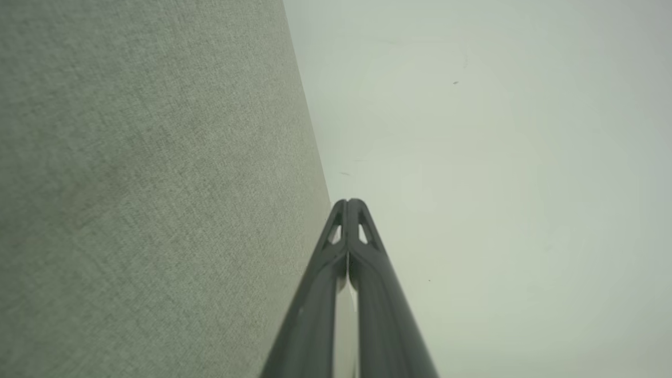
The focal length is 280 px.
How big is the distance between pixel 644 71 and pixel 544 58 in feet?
0.539

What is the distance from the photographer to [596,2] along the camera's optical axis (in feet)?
1.250

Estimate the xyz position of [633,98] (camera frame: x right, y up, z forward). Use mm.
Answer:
(494, 151, 420)

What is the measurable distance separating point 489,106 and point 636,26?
23.4cm

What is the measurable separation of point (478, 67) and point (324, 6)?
0.275m

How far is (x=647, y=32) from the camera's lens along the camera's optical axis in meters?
0.380

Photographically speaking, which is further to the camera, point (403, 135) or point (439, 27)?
point (403, 135)

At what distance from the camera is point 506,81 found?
448mm

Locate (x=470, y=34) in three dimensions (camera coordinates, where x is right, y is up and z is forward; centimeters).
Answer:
(21.5, 24.6, 43.2)

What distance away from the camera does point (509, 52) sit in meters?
0.431

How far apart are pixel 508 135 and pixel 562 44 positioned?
15.5cm

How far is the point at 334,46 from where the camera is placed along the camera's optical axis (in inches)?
18.68

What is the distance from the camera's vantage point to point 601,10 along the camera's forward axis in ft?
1.258

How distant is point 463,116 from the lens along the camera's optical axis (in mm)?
482

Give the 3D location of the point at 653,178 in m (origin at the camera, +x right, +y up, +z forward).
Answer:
(0.591, 0.020, 0.462)

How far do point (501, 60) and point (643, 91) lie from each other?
0.242 m

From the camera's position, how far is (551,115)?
0.454 m

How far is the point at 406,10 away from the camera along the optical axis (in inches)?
17.27

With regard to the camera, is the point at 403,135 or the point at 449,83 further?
the point at 403,135

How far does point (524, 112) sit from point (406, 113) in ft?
0.655
